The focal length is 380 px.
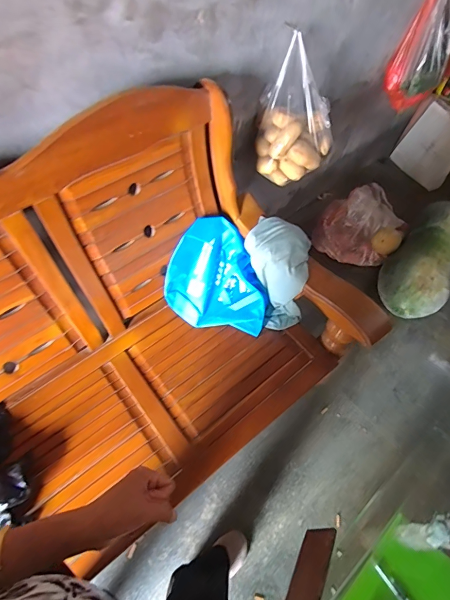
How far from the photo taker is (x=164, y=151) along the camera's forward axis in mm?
994

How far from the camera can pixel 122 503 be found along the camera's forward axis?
1.399 ft

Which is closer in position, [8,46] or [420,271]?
[8,46]

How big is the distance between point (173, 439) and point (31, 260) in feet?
1.983

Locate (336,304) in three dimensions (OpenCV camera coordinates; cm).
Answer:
(30.9, 1.3, 104.9)

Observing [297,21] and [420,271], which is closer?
[297,21]

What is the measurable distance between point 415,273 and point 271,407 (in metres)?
0.838

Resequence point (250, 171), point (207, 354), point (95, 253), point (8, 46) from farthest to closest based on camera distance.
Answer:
point (250, 171) > point (207, 354) > point (95, 253) > point (8, 46)

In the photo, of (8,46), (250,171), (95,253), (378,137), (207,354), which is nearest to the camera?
(8,46)

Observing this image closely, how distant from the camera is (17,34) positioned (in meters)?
0.694

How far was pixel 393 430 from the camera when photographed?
139.0cm

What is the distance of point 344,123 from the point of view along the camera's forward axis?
1.730 metres

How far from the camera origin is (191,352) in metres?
1.210

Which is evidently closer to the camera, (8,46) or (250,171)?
(8,46)

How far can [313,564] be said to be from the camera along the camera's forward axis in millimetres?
544

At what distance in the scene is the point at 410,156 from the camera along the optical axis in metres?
2.049

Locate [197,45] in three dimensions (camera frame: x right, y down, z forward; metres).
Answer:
(-0.069, -0.641, 0.951)

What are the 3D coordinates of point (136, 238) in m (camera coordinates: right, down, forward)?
(-0.255, -0.178, 1.093)

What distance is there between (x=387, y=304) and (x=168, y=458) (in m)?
1.060

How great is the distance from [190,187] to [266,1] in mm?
516

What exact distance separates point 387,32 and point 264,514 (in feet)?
5.925

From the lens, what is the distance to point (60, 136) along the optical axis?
79.0 centimetres

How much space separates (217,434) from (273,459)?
387mm
